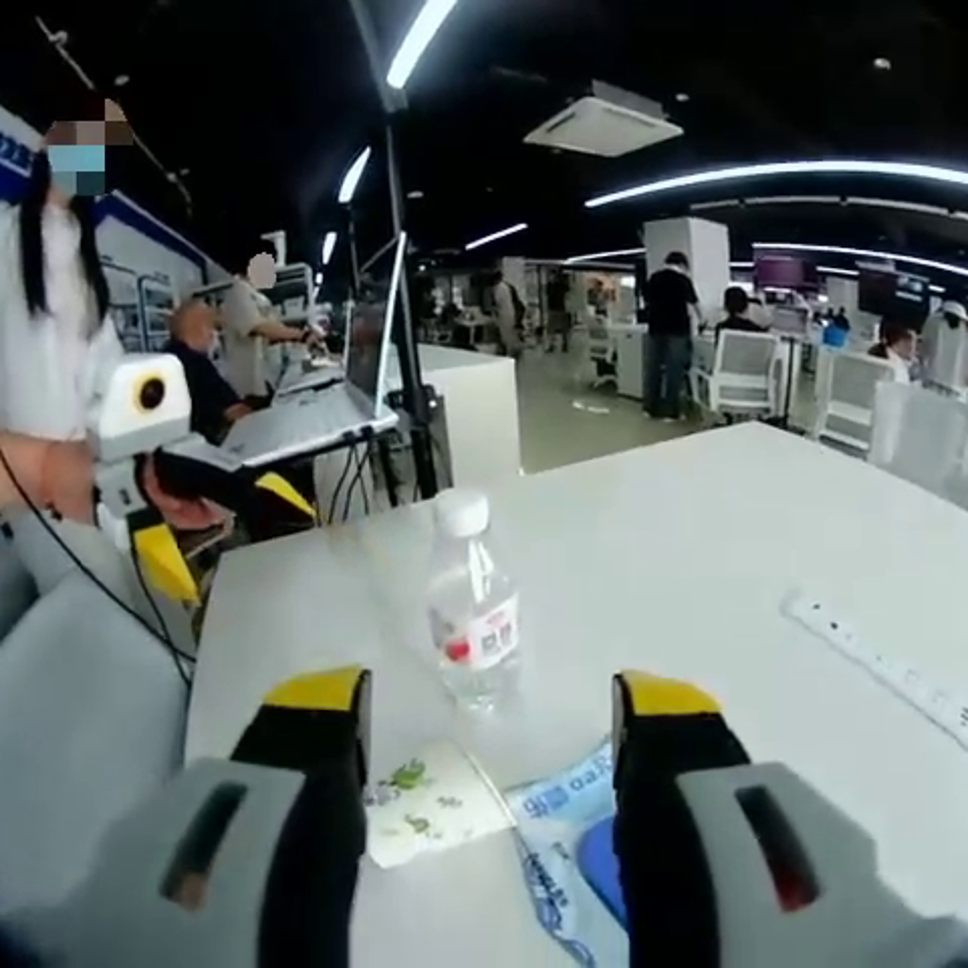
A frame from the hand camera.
Which way across the photo must the bottle near <470, 589> be dragged so that it reaches the white power strip near <827, 630>? Choose right or left.
(A) left (B) right
-> B
Is the width of the bottle near <470, 589> greater than 7.2 centimeters?
(A) Yes (B) No
-> B
